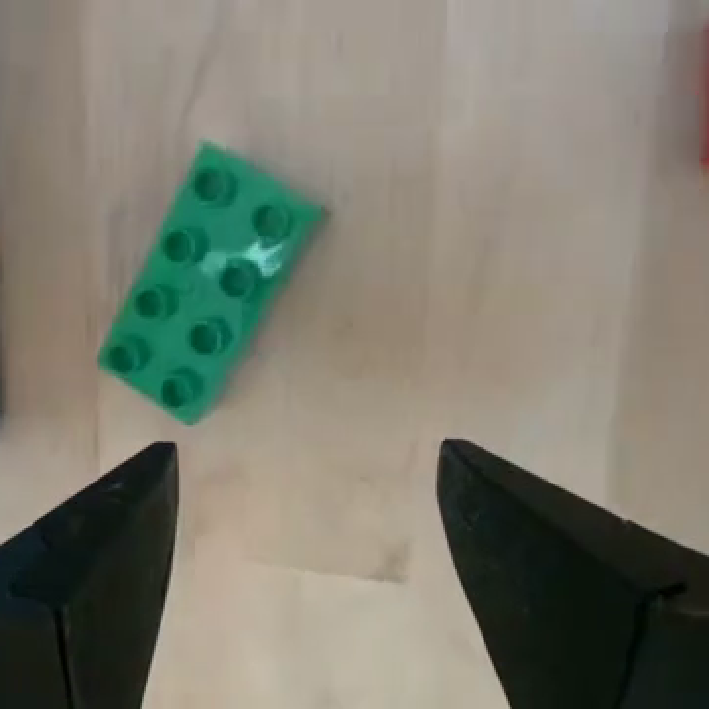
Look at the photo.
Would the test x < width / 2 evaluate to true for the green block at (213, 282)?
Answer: Yes.
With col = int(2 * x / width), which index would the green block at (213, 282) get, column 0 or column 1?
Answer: Column 0.
